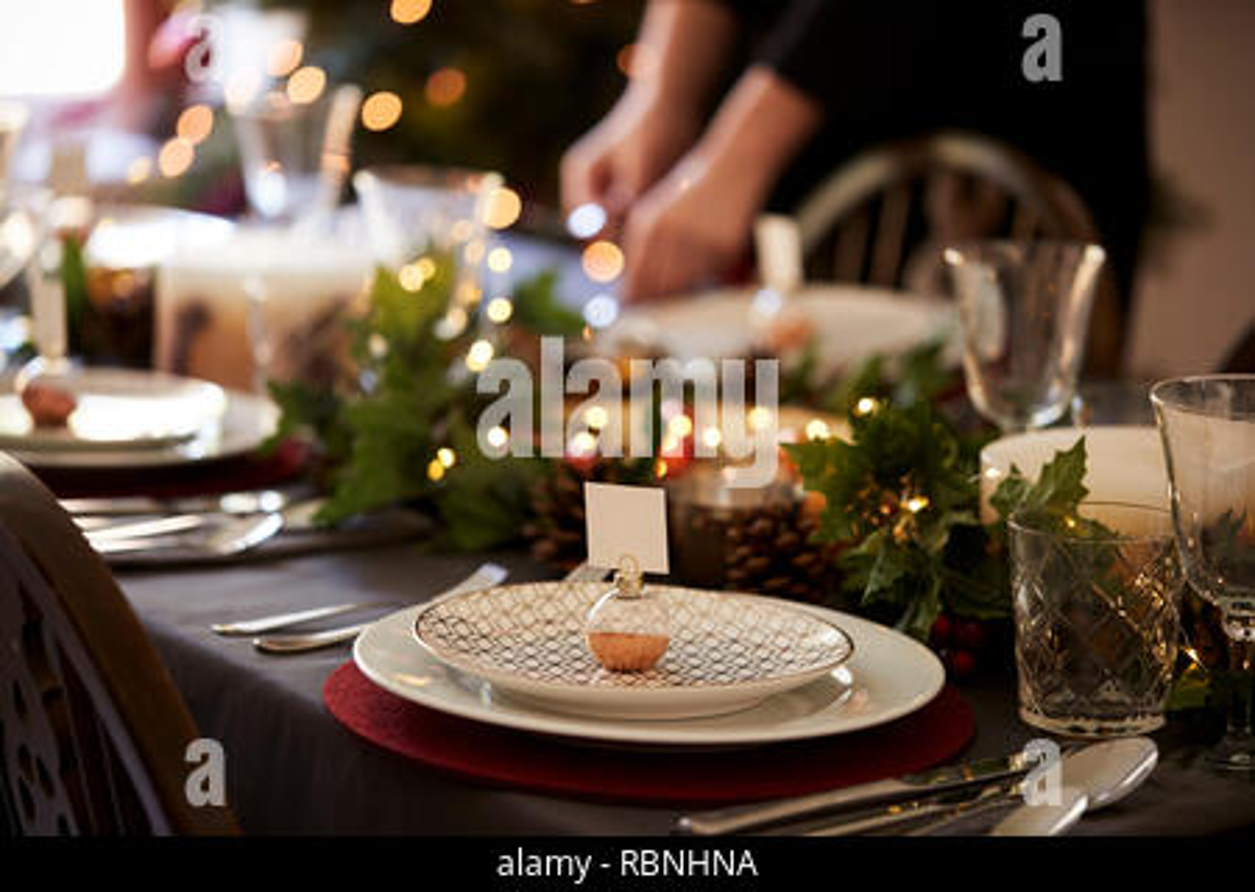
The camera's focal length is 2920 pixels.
> What's the length of the vector from the white dinner plate seen at (768,723) to the green garland seen at (422,411)? (Unit: m) Roughly is fine.
0.5
> Pick the farther one: the green garland seen at (422,411) or the silver fork seen at (355,631).
green garland
> Please, the length of the red placemat seen at (648,767)? (Unit: m) Roughly is fine.
0.3
> How long is the white dinner plate seen at (768,723)? (Unit: m) Roughly is fine.
0.3
